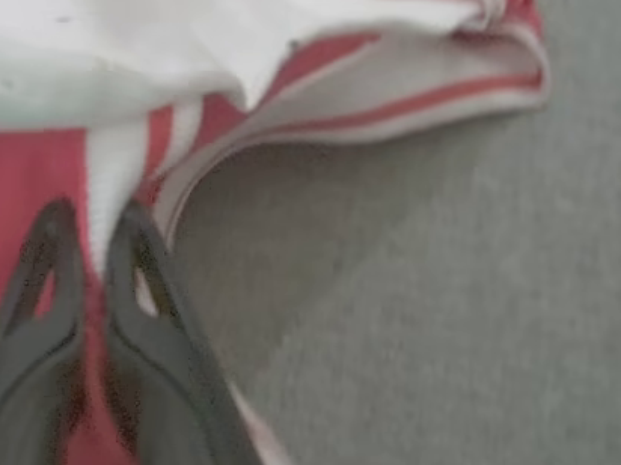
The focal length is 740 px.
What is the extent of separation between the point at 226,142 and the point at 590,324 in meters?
0.070

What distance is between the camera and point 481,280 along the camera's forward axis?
149mm

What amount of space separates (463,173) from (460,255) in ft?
0.065

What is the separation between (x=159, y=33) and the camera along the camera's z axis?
12.7 centimetres

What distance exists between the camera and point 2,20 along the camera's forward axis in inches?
4.33

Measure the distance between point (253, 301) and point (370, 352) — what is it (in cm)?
2.1

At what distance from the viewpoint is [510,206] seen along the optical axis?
0.524ft

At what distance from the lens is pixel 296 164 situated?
0.157 metres

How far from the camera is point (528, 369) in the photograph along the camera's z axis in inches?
5.55

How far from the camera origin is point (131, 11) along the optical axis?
0.127 m

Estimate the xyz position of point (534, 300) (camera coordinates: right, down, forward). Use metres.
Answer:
(0.038, 0.012, 0.148)

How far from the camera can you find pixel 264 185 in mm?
153

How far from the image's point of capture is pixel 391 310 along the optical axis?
142 millimetres

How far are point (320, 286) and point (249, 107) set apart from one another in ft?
0.117

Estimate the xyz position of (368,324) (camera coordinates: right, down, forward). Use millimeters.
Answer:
(9, 16, 140)

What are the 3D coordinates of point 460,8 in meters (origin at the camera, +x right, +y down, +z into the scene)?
(0.029, -0.046, 0.160)

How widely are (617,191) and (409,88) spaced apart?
0.145 ft
